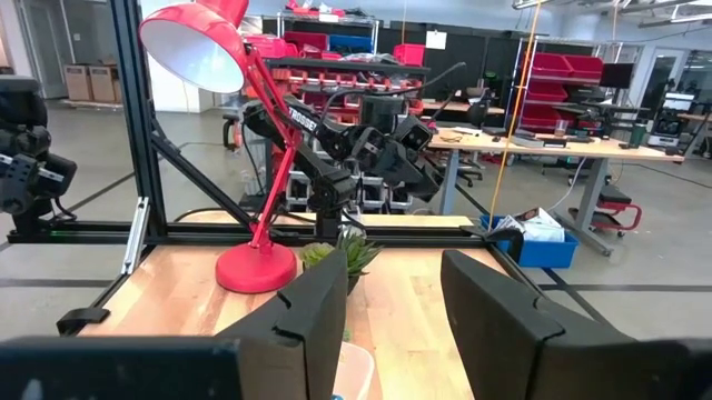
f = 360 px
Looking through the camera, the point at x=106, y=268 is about 2075 millimetres away.
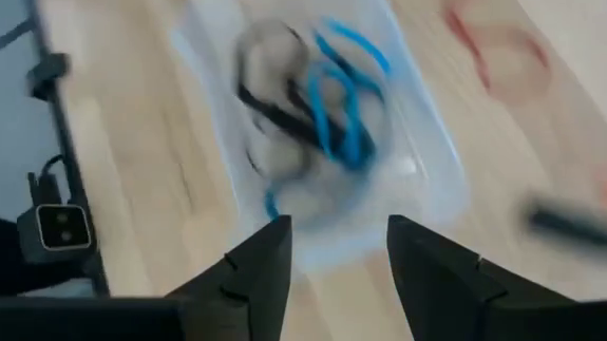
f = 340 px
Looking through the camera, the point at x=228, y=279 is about 65 millimetres away.
